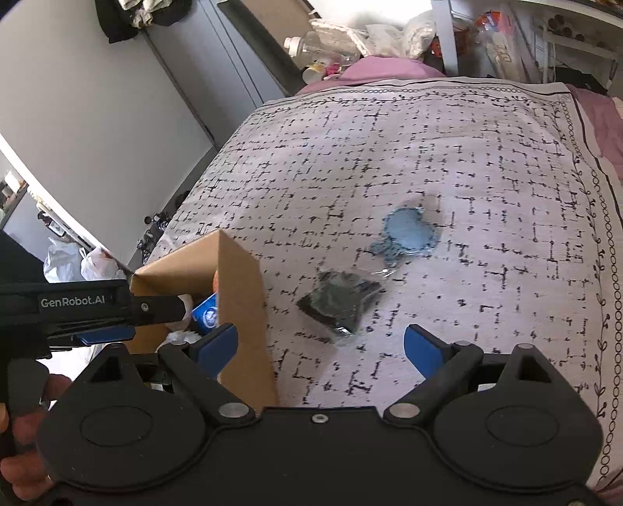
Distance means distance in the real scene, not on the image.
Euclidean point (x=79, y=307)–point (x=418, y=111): 0.533 m
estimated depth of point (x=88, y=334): 0.119 m
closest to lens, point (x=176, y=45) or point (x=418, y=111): point (x=418, y=111)
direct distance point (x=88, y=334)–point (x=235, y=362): 0.131 m
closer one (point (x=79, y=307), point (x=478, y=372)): point (x=478, y=372)
